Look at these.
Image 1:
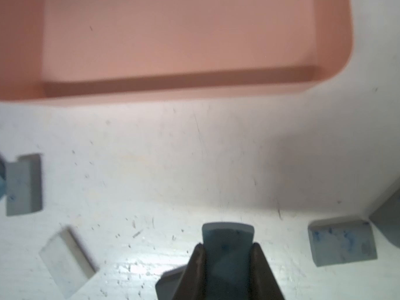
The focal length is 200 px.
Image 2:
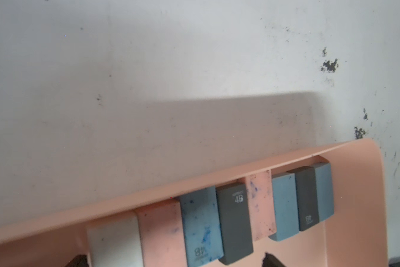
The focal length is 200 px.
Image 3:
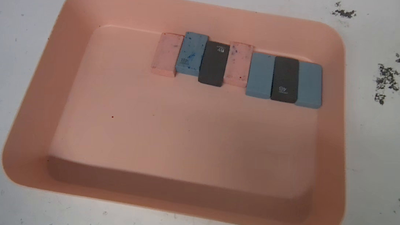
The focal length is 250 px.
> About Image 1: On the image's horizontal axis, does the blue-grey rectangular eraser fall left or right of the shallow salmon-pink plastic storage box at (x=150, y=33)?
Right
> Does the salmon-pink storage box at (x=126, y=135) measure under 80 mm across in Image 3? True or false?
False
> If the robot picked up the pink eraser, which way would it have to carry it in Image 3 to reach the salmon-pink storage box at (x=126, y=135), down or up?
Down
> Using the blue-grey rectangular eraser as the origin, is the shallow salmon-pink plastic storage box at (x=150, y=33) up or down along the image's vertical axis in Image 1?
Up
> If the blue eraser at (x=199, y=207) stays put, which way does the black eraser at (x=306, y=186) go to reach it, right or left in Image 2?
Left
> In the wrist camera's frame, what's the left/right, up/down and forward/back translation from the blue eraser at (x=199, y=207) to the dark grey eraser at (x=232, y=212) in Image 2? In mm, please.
Right: 23 mm, then down: 6 mm, then forward: 10 mm
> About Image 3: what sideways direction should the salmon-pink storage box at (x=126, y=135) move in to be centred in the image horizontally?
Right
